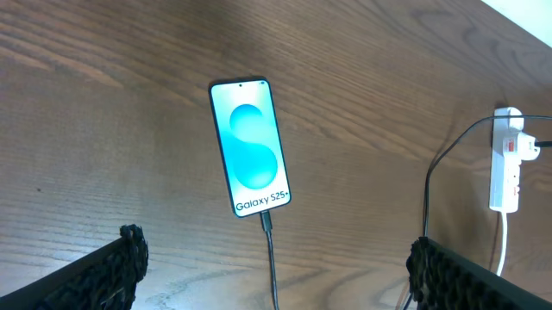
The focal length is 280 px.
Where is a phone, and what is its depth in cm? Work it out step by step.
Location: (242, 104)
Edge pixels: (237, 78), (263, 210)
Apparent size = √((263 - 237)² + (210 - 78)²) = 135 px
Real size ≈ 16.1 cm
Distance from the camera = focal length · real size / apparent size = 280 · 16.1 / 135 = 33.4 cm
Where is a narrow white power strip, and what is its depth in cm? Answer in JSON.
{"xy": [514, 149], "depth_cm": 50.8}
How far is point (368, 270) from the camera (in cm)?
41.2
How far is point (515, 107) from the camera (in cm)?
59.8
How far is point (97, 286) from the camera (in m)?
0.075
